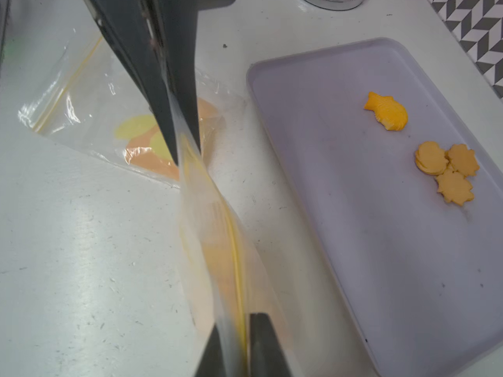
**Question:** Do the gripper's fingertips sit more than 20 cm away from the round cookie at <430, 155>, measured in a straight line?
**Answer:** Yes

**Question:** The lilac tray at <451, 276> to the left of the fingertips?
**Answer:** No

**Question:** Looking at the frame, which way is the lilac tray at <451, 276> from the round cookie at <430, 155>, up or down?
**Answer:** down

